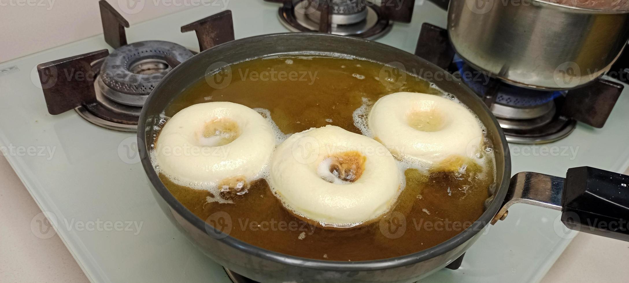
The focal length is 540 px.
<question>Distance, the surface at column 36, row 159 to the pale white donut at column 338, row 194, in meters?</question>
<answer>0.264 meters</answer>
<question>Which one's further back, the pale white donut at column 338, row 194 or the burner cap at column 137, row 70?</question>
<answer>the burner cap</answer>
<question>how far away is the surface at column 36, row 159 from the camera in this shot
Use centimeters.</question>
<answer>44.8 centimeters</answer>
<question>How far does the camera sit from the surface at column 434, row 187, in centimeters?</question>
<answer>38.5 centimeters</answer>
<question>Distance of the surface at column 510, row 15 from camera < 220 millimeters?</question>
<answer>no</answer>
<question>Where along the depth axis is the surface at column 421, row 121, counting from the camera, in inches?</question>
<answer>17.2 inches</answer>
